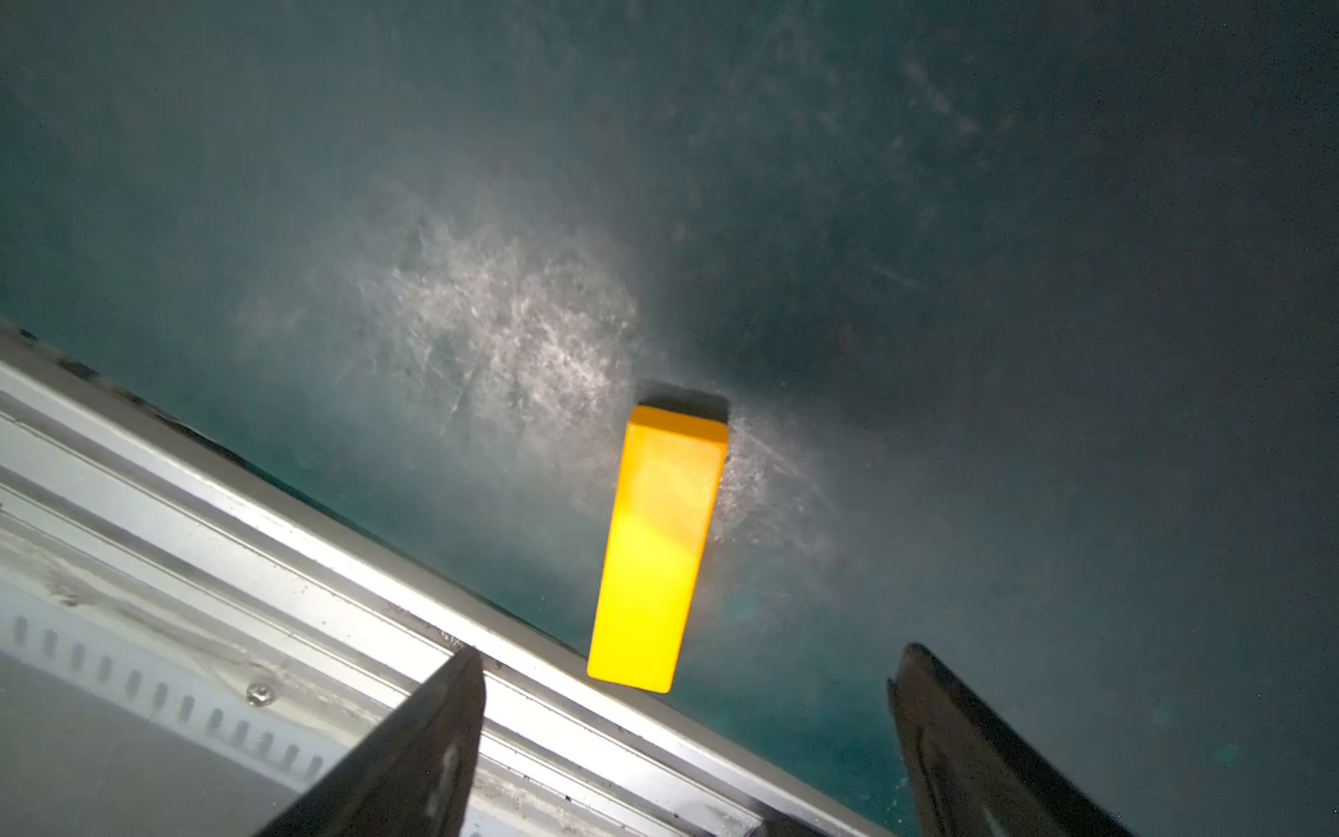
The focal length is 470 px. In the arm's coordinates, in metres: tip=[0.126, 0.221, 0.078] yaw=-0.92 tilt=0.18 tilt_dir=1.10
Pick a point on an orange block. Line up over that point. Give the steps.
Orange block: pixel (663, 552)
Going straight down, the gripper lands at: (690, 537)
Error right in the image ≈ -0.008 m
Error up in the image ≈ -0.005 m
Image right, in the arm's axes = (cos(yaw), sin(yaw)) = (cos(-0.92), sin(-0.92)) = (0.606, -0.796)
Image up, in the arm's axes = (-sin(yaw), cos(yaw)) = (0.796, 0.606)
Move = error right × image right + error up × image up = -0.008 × (0.606, -0.796) + (-0.005) × (0.796, 0.606) = (-0.009, 0.003) m
Goal = tip + move = (0.126, 0.221) + (-0.009, 0.003) = (0.117, 0.224) m
Length of the move = √((-0.009)² + 0.003²) = 0.009 m
Lined up before the move (within 0.02 m)? 0.009 < 0.02, so yes
